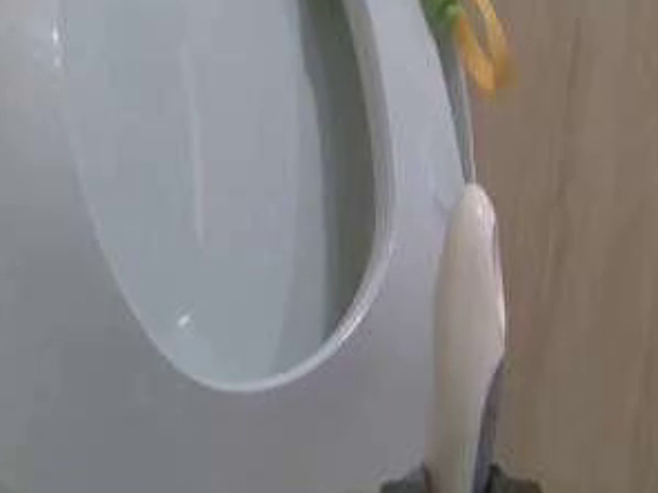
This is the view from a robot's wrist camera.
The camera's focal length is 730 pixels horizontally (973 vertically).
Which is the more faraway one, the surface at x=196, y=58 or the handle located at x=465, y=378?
surface at x=196, y=58
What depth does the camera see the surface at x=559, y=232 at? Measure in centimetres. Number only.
79.3
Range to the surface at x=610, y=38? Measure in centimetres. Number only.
80.0
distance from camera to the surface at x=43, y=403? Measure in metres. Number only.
0.308
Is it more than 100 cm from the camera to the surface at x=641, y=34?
no
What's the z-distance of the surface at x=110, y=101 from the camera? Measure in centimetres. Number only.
40.1
